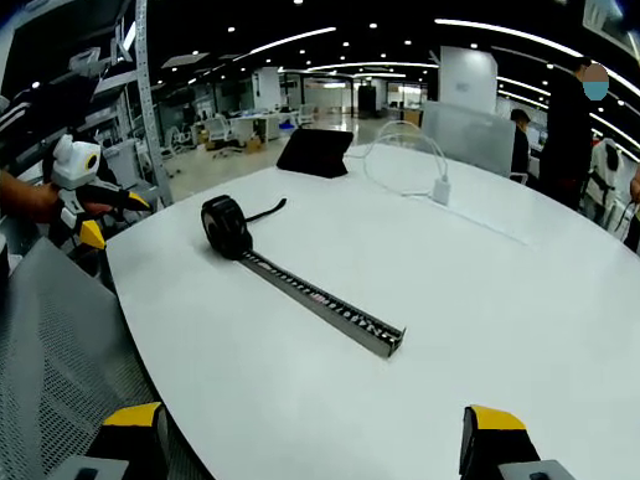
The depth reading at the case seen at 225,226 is 0.351 m.
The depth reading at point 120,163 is 0.932 m.
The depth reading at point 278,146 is 4.521 m.
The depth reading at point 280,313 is 0.277 m.
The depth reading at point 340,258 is 0.362 m.
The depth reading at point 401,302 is 0.287 m.
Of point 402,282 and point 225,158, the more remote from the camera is point 225,158.
